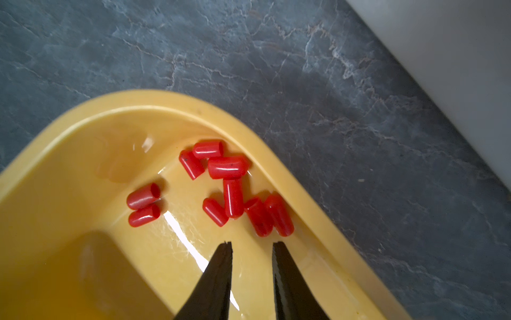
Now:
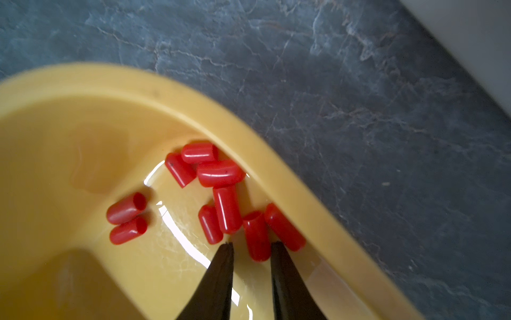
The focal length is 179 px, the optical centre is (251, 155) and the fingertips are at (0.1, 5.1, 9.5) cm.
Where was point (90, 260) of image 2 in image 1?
[108, 241]
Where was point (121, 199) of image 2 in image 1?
[139, 188]
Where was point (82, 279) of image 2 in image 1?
[101, 257]
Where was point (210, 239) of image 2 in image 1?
[216, 222]
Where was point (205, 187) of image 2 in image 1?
[214, 179]
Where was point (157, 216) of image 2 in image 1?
[169, 203]
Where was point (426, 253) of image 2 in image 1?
[392, 238]
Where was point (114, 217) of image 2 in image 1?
[134, 203]
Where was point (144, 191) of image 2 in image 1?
[159, 182]
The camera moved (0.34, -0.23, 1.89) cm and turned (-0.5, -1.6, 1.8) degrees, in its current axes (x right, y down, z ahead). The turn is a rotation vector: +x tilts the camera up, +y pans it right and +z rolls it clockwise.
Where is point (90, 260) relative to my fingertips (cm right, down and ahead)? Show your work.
Same point in image 1: (108, 241)
Lens distortion: small
With the camera's turn undone = (108, 241) rotated by (0.5, 1.6, -1.8) degrees = (119, 242)
Disparity in x = 119 - 90 = 29 px
Pixels from centre = 119 - 251 = -132 px
Depth = (focal length * move right - pixels from centre * move ahead) / disparity = (179 * 0.34 - (-132) * 1.89) / 29 = (60.86 - (-249.48)) / 29 = 310.34 / 29 = 10.7 cm
Right of the camera: about -9.7 cm
Down from the camera: about 5.9 cm
Offset = (right, down, depth) - fingertips = (-9.7, 5.9, 10.7) - (0.1, 5.1, 9.5) = (-9.8, 0.8, 1.2) cm
Would the fingertips close on that exact spot? no
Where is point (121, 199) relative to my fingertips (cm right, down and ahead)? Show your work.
Same point in image 1: (139, 188)
Lens distortion: small
With the camera's turn undone = (139, 188) rotated by (0.5, 1.6, -1.8) degrees = (147, 189)
Disparity in x = 147 - 121 = 26 px
Pixels from centre = 147 - 251 = -104 px
Depth = (focal length * move right - pixels from centre * move ahead) / disparity = (179 * 0.34 - (-104) * 1.89) / 26 = (60.86 - (-196.56)) / 26 = 257.42 / 26 = 9.9 cm
Right of the camera = (x - centre x) * depth / focal length = (121 - 251) * 9.9 / 179 = -7.2 cm
Down from the camera = (y - centre y) * depth / focal length = (199 - 155) * 9.9 / 179 = 2.4 cm
Offset = (right, down, depth) - fingertips = (-7.2, 2.4, 9.9) - (0.1, 5.1, 9.5) = (-7.3, -2.7, 0.4) cm
Would the fingertips close on that exact spot? no
